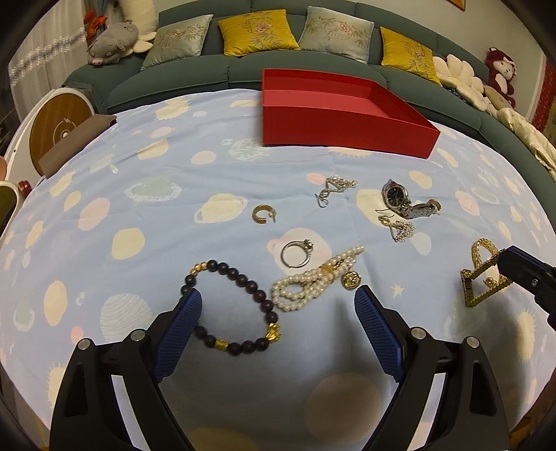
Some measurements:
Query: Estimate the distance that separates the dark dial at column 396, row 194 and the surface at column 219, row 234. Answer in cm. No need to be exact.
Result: 16 cm
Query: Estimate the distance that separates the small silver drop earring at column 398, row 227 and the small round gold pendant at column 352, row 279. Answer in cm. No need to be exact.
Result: 7 cm
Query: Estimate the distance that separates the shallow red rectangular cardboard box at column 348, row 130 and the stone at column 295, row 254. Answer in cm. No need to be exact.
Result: 16 cm
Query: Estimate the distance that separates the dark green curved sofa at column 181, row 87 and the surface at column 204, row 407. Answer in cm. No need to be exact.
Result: 105 cm
